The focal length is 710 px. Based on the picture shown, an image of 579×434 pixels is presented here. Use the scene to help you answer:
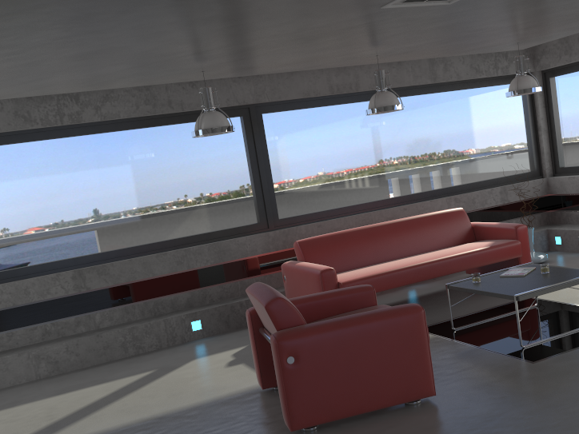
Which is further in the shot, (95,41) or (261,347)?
(261,347)

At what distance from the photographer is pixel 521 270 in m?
6.39

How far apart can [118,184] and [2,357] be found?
7.00 feet

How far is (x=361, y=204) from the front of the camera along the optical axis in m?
8.91

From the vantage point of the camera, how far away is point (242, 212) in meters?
8.37

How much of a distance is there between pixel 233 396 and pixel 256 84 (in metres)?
4.00

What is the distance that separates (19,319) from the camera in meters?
7.31

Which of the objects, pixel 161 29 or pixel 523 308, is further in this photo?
pixel 523 308

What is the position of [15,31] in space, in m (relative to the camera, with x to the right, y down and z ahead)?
(-1.47, -0.99, 3.93)

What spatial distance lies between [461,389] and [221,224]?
4123 millimetres

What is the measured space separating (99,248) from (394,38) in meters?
3.85

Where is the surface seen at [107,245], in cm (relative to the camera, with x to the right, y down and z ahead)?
(-197, 32, 778)

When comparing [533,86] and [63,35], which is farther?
[533,86]

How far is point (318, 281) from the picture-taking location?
6.85 metres

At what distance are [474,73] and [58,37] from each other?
6.50m

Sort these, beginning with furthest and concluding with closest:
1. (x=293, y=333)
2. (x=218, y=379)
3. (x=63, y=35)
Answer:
(x=218, y=379) → (x=293, y=333) → (x=63, y=35)

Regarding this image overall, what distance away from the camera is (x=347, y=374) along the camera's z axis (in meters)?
4.52

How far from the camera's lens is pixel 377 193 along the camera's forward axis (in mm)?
9065

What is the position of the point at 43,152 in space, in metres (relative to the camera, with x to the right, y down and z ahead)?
(-2.55, -0.67, 7.53)

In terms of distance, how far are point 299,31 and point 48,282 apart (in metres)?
3.96

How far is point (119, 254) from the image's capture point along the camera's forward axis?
7.78 m

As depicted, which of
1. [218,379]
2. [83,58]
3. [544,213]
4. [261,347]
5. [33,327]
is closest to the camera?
[83,58]

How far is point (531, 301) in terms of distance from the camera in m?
6.95
